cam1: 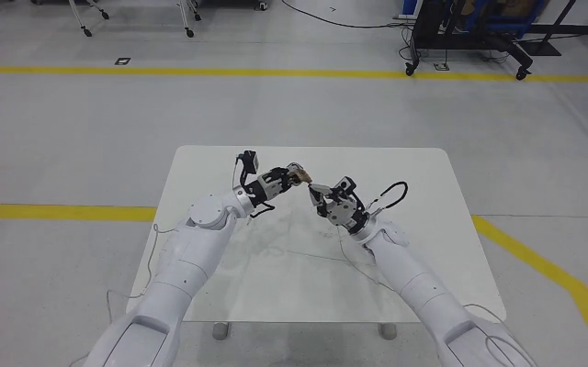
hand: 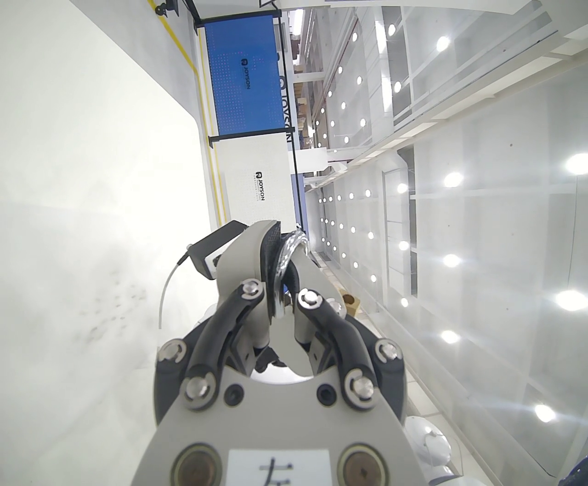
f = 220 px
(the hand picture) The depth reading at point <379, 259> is 8.71 m.
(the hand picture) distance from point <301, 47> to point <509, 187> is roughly 8.92 m
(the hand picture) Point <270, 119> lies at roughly 2.84 m from the camera.
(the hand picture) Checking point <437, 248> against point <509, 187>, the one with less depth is point <509, 187>.
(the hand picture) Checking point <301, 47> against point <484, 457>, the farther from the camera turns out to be point <301, 47>.
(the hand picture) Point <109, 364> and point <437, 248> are 8.30 m apart.
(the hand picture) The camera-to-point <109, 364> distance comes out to 0.24 m.
